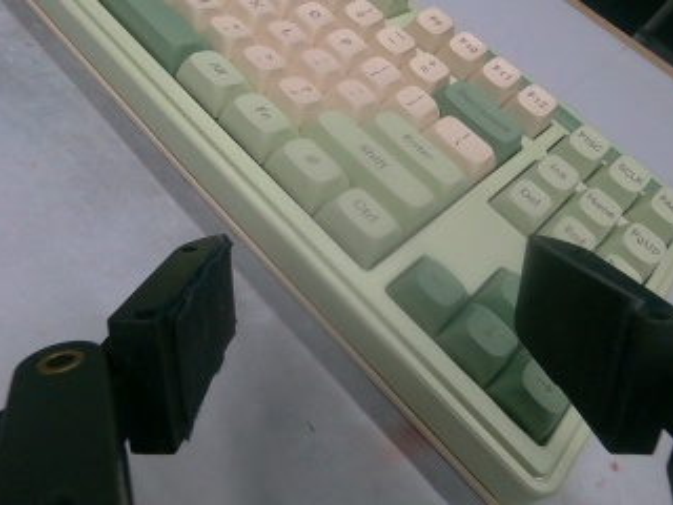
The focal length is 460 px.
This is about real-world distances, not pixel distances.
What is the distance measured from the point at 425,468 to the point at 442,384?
2.8 cm

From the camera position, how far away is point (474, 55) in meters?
0.191

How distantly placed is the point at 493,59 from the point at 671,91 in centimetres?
24.0

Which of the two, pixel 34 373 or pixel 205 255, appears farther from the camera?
pixel 205 255

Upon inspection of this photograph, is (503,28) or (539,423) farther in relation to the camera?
(503,28)

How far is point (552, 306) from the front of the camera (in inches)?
3.47

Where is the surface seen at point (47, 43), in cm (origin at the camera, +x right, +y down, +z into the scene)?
(-11.1, -8.0, 17.4)

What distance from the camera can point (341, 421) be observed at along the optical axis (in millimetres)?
128

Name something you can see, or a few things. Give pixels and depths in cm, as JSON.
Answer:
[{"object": "green arrow keys", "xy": [467, 320], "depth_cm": 12.4}]

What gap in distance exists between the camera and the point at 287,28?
17.5 centimetres

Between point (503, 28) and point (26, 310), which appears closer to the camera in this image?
point (26, 310)

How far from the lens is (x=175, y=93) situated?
5.90 inches

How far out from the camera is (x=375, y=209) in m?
0.136

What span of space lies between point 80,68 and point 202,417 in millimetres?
139

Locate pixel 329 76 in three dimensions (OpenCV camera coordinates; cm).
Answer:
(-0.3, -6.4, 16.6)

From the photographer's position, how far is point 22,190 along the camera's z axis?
0.451ft

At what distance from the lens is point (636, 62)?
0.349 meters

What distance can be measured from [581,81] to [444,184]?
21.9cm
